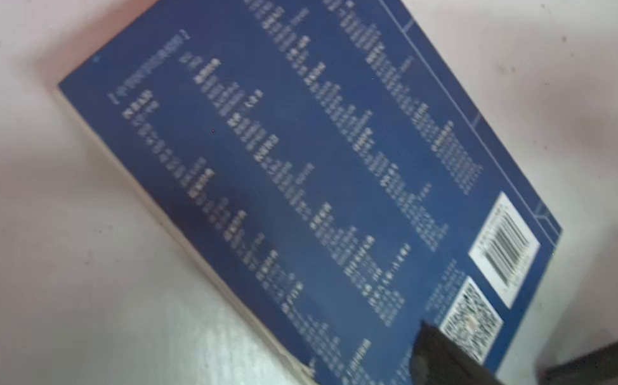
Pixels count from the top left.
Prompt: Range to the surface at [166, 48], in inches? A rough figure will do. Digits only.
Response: 5

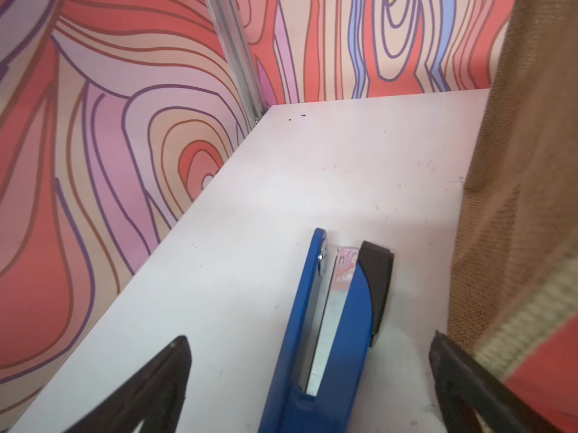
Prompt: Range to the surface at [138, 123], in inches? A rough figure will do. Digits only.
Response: 12

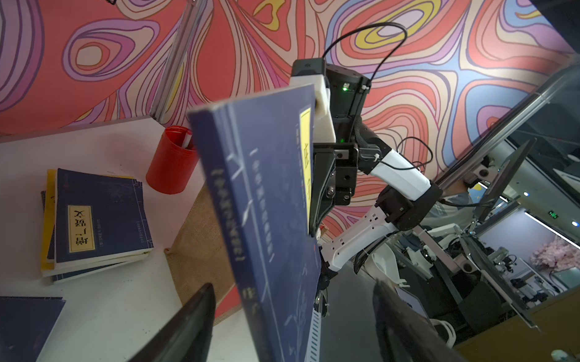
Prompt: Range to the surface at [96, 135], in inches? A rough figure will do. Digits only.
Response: 23

